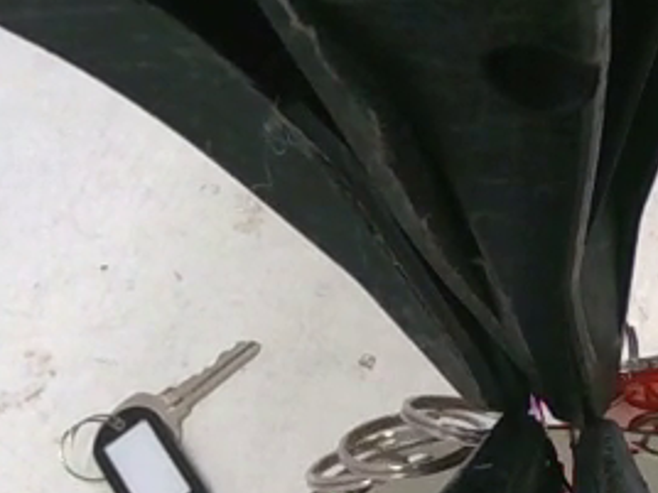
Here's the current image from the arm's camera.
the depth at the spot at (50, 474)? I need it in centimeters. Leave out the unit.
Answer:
34.0
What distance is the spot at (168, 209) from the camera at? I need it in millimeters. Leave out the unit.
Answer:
393
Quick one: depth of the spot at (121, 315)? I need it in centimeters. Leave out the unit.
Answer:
37.0
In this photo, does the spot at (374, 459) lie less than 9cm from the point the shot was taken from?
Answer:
No
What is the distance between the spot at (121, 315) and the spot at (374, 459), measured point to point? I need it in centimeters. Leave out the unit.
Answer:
22.0
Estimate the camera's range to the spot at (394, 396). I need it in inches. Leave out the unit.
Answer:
12.5
